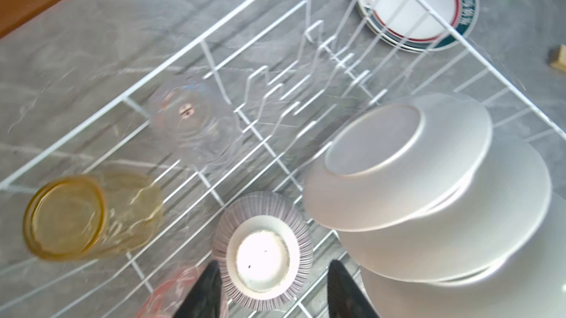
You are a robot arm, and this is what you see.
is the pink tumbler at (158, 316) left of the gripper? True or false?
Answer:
True.
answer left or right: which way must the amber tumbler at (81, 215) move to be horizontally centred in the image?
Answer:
Right.
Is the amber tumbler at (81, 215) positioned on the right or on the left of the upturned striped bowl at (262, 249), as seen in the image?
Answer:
Left.
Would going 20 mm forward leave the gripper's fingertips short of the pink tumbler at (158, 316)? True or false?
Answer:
True.
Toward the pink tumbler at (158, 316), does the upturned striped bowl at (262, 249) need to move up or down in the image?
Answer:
Down.
